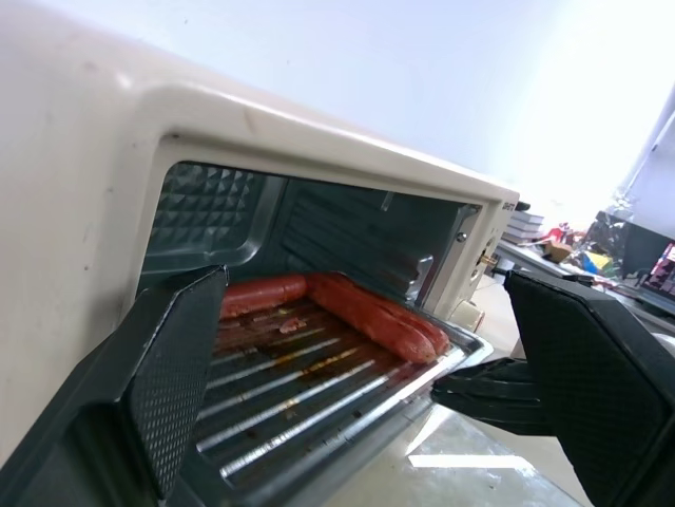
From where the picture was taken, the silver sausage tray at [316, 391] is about 20 cm away.
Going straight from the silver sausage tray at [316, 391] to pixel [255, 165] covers 12 cm.
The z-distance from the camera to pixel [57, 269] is 9 cm.
